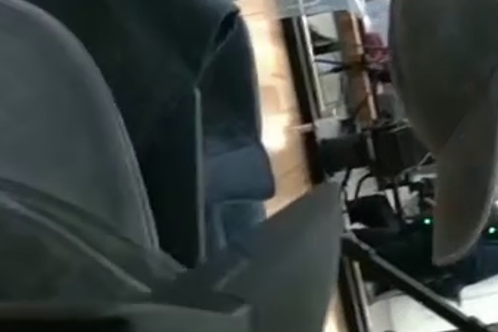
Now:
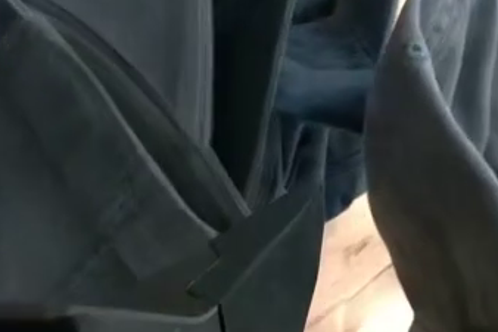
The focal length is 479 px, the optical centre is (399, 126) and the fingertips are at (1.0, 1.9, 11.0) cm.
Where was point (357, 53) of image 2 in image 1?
[236, 135]
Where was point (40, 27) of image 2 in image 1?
out of view
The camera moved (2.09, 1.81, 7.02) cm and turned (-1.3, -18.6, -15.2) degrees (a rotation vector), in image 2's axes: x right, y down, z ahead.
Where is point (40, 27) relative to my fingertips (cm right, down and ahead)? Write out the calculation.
In image 1: out of view, so can't triangulate
Estimated depth ≈ 15.8 cm
Right of the camera ≈ -12.0 cm
Down from the camera ≈ -3.3 cm
Offset = (right, down, depth) - fingertips = (-12.0, -3.3, 15.8) - (1.0, 1.9, 11.0) = (-13.0, -5.2, 4.8) cm
Between the fingers? no
